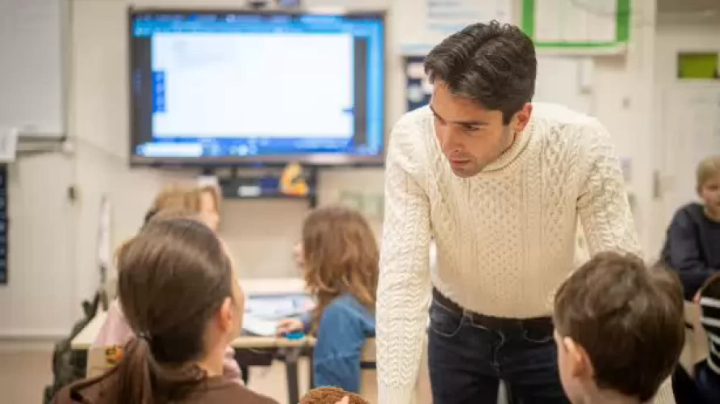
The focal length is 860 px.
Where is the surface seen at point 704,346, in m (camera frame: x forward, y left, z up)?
(2.70, -1.08, -0.45)

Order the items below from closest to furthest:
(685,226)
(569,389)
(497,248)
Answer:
(569,389)
(497,248)
(685,226)

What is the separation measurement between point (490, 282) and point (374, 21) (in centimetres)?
228

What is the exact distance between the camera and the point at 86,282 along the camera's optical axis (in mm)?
3916

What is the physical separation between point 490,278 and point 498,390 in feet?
0.87

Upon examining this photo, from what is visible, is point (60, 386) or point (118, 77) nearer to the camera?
point (60, 386)

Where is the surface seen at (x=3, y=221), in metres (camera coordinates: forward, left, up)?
(3.81, 1.57, -0.09)

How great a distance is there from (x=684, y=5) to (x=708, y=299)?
2.14 metres

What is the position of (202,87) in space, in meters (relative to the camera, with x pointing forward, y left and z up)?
(3.73, 0.68, 0.50)

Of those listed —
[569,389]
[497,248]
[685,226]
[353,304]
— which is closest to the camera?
[569,389]

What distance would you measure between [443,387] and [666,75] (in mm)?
2997

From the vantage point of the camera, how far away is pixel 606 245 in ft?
5.03

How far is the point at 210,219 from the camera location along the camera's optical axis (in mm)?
3150

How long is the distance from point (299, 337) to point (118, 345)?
57cm

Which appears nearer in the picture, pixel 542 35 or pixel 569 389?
pixel 569 389

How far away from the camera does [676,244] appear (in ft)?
12.1

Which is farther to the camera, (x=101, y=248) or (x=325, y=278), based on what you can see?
(x=101, y=248)

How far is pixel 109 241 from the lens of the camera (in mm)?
3900

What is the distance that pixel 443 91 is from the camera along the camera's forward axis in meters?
1.40

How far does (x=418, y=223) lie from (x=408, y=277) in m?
0.10

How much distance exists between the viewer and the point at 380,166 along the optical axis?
3842 mm

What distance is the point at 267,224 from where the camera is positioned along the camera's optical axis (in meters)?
3.93

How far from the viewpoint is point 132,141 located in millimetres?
3715
